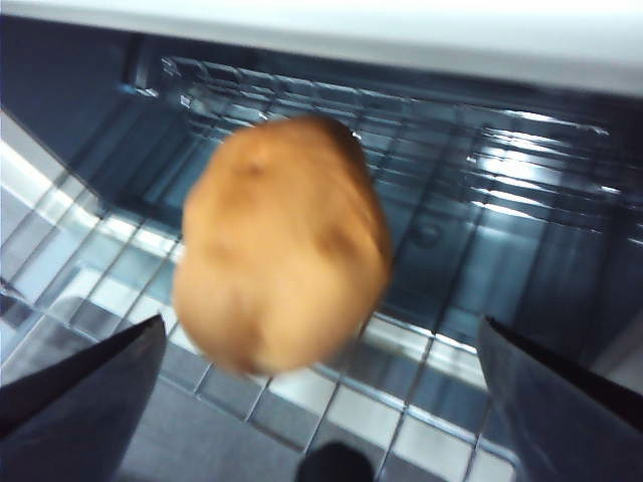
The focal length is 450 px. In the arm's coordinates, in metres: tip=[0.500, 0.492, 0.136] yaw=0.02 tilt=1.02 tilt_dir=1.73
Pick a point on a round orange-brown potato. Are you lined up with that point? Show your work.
Round orange-brown potato: pixel (282, 252)
Spot straight below the gripper: (329, 326)
Offset right in the image: about -0.008 m
Offset up in the image: about 0.012 m
Image right, in the arm's axes = (cos(yaw), sin(yaw)) = (cos(0.02), sin(0.02)) = (1.000, 0.020)
Image up, in the arm's axes = (-sin(yaw), cos(yaw)) = (-0.020, 1.000)
Move = offset right * image right + offset up * image up = -0.008 * (1.000, 0.020) + 0.012 * (-0.020, 1.000) = (-0.008, 0.012) m
New position = tip + move = (0.500, 0.492) + (-0.008, 0.012) = (0.492, 0.504) m
Distance to move = sqrt((-0.008)^2 + 0.012^2) = 0.014 m
Lined up (within 0.02 m)? 0.014 < 0.02, so yes
